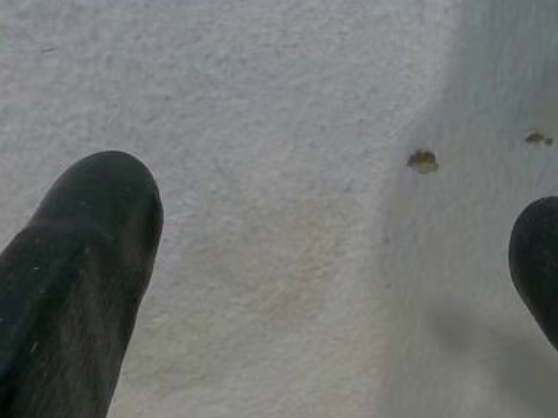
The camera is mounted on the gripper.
depth of the spot at (511, 183)
A) 0.716 meters B) 0.351 meters C) 0.172 meters
=> C
Where along the depth axis is the spot at (197, 393), counting from the camera?
A) 0.095 meters B) 0.189 meters C) 0.377 meters
=> B
Estimate, in the real 3D scene, the distance from the spot at (197, 393) to the spot at (228, 259).
A) 0.233 meters B) 0.107 meters C) 0.049 meters D) 0.022 meters
=> C
the depth at the spot at (191, 381)?
A) 0.114 meters B) 0.069 meters C) 0.186 meters D) 0.306 meters
=> C
Of the spot at (276, 296) and the spot at (509, 14), which is a longer way from the camera?
A) the spot at (276, 296) B) the spot at (509, 14)
=> A
Estimate the distance between the camera and the spot at (228, 259).
A) 0.116 meters B) 0.168 meters C) 0.080 meters D) 0.055 meters
=> B
What is the depth value of the spot at (247, 280)?
A) 0.431 meters B) 0.172 meters C) 0.109 meters D) 0.272 meters
=> B
how far is the spot at (276, 296) from the spot at (511, 183) in real life
A) 0.039 meters B) 0.075 meters
=> B
